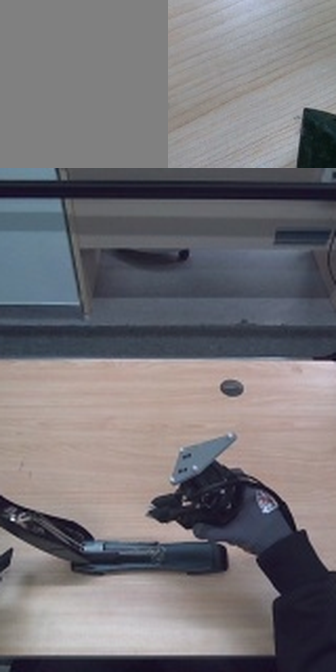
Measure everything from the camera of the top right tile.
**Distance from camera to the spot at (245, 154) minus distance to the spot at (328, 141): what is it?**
It's 69mm deeper.

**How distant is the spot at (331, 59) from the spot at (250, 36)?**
About 46mm apart.

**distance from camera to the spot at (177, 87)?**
188mm from the camera.

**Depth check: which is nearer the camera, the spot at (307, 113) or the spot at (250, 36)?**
Going with the spot at (307, 113).

